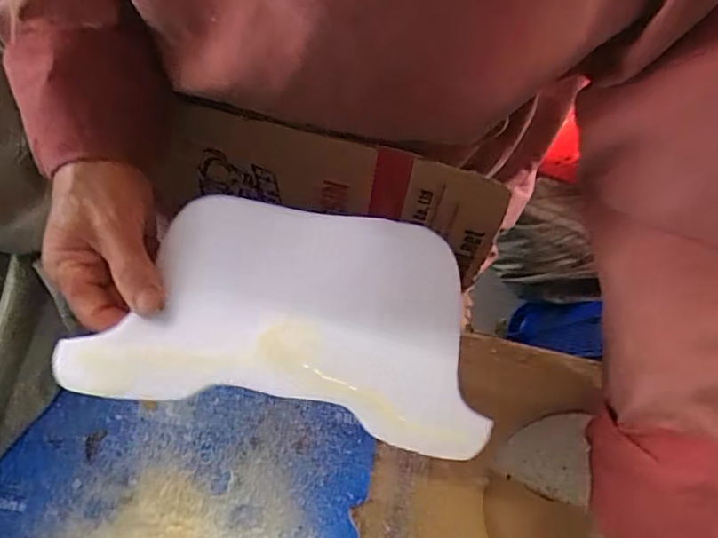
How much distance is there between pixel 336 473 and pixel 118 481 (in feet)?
0.568

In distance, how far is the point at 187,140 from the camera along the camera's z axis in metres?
0.472

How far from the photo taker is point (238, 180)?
513 mm

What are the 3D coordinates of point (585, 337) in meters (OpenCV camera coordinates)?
(0.364, 0.111, 0.920)

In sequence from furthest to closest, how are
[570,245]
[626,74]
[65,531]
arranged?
[570,245] → [65,531] → [626,74]

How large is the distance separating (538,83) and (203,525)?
39.0cm

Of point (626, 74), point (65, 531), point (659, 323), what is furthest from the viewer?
point (65, 531)

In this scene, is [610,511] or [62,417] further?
[62,417]

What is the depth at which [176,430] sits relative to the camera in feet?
1.473

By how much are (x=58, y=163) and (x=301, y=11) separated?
0.602 ft

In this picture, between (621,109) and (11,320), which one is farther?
(11,320)

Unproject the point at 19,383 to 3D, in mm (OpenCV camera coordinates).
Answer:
(-274, 92, 441)

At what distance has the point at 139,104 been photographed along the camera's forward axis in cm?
37.5

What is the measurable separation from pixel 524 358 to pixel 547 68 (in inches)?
10.32

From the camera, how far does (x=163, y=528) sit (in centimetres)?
42.8

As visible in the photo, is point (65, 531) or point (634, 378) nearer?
point (634, 378)

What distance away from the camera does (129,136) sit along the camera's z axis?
1.201 feet

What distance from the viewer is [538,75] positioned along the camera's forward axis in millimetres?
288

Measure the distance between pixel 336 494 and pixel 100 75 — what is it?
13.80 inches

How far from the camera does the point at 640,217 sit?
0.326m

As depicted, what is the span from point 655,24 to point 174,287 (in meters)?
0.284

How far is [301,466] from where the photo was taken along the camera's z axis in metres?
0.447

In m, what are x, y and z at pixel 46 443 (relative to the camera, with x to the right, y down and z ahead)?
(-0.251, 0.140, 0.439)
